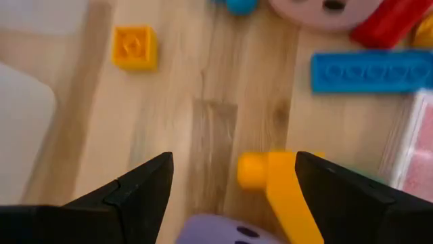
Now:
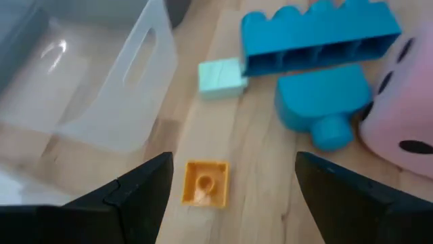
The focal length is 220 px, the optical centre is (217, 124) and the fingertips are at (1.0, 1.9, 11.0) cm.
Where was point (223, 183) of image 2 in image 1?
[148, 45]
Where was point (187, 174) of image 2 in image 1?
[116, 38]
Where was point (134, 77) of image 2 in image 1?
out of view
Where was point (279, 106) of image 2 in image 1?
out of view
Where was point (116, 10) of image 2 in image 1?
out of view
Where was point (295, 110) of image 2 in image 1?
out of view
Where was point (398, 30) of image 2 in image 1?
out of view
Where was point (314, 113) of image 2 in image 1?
out of view
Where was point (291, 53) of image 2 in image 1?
out of view
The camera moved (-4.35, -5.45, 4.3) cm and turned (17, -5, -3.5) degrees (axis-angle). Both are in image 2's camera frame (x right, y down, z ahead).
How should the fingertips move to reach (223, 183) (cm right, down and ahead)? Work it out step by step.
In image 1: (148, 45)
Lens distortion: small
With the camera's turn undone = (148, 45) rotated by (-17, 5, 3.5) degrees = (175, 111)
Disparity in y = 111 - 183 = -72 px
Pixels from centre = 111 - 124 = -13 px
Depth = (focal length · move down - pixels from centre · move ahead) / disparity = (220 · (-5.45) - (-13) · 4.3) / (-72) = (-1199 - (-55.9)) / (-72) = -1143.1 / (-72) = 15.9 cm
Right of the camera = (x - centre x) · depth / focal length = (223 - 217) · 15.9 / 220 = 0.4 cm
Down from the camera = (y - centre y) · depth / focal length = (183 - 124) · 15.9 / 220 = 4.3 cm
Offset = (right, down, depth) - fingertips = (0.4, 4.3, 15.9) - (1.0, 1.9, 11.0) = (-0.6, 2.4, 4.9) cm
Between the fingers? no
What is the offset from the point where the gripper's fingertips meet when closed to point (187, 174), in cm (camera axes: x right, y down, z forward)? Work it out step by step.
In image 1: (116, 38)
Lens distortion: small
With the camera's turn undone = (116, 38) rotated by (-17, 5, 3.5) degrees = (147, 104)
Disparity in y = 104 - 174 = -70 px
Pixels from centre = 104 - 124 = -20 px
Depth = (focal length · move down - pixels from centre · move ahead) / disparity = (220 · (-5.45) - (-20) · 4.3) / (-70) = (-1199 - (-86)) / (-70) = -1113 / (-70) = 15.9 cm
Right of the camera = (x - centre x) · depth / focal length = (187 - 217) · 15.9 / 220 = -2.2 cm
Down from the camera = (y - centre y) · depth / focal length = (174 - 124) · 15.9 / 220 = 3.6 cm
Offset = (right, down, depth) - fingertips = (-2.2, 3.6, 15.9) - (1.0, 1.9, 11.0) = (-3.2, 1.7, 4.9) cm
Between the fingers? no
